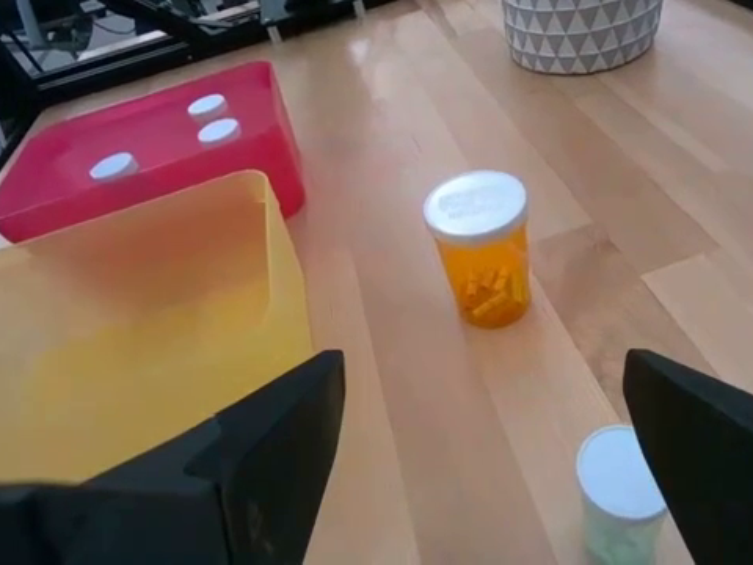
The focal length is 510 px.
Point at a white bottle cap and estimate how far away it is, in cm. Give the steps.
Pixel: (221, 131)
Edges: (200, 138), (239, 125)
Size in the image = sqrt((239 - 200)**2 + (138 - 125)**2) = 41 px
Physical size ~ 2.6 cm
Distance from the camera = focal length * physical size / size in the image = 510 * 2.6 / 41 = 32.3 cm
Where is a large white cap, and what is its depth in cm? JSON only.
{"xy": [620, 487], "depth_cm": 12.9}
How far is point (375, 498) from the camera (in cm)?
20.5
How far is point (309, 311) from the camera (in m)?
0.286
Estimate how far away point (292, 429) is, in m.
0.073
